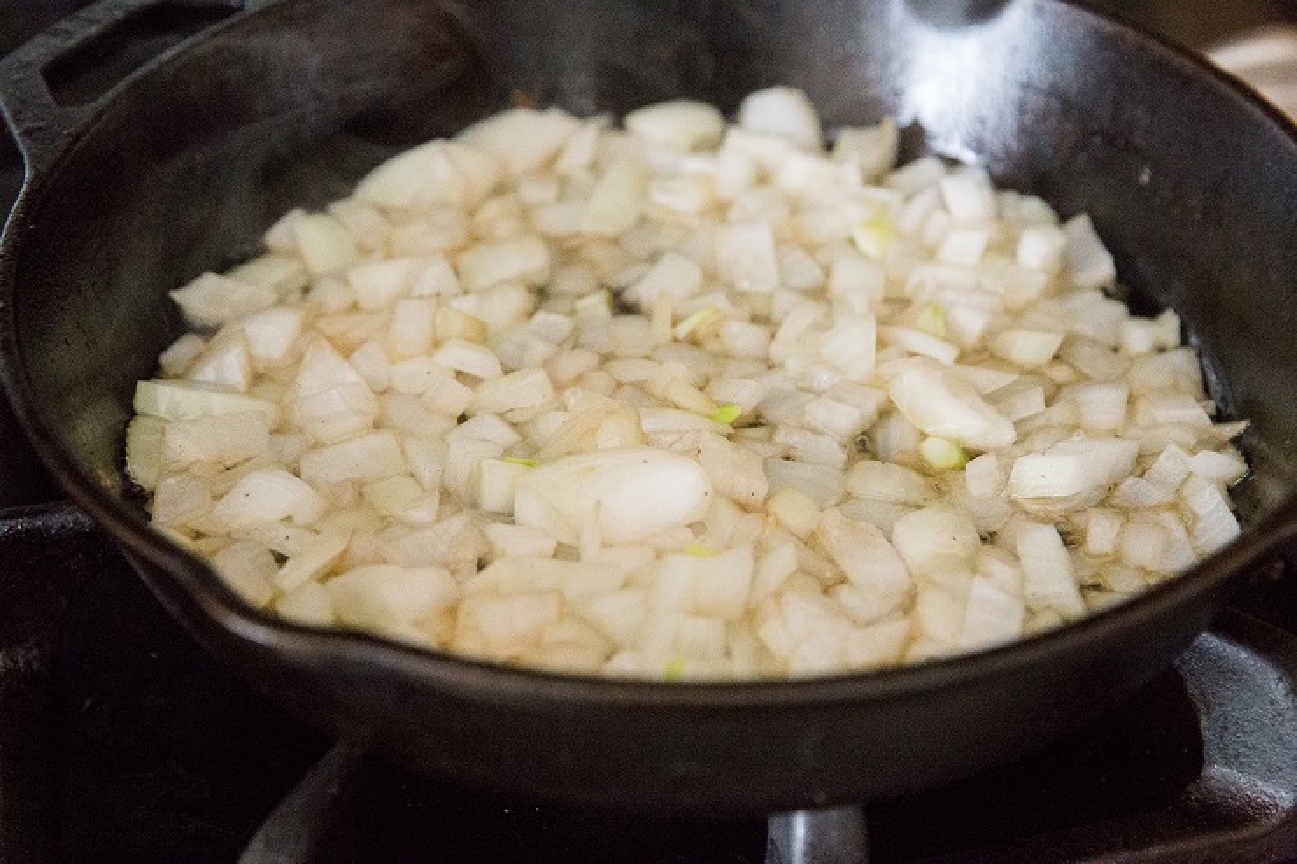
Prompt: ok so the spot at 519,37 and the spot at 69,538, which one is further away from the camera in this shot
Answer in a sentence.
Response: That's the spot at 519,37.

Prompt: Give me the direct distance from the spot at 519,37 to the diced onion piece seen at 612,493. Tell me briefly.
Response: Looks like 16.8 centimeters.

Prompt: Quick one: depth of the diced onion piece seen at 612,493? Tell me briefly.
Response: Maybe 38.2 centimeters.

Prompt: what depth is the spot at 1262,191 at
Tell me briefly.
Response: Depth: 42.8 centimeters.

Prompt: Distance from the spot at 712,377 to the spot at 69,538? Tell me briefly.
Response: Straight line: 14.4 centimeters.

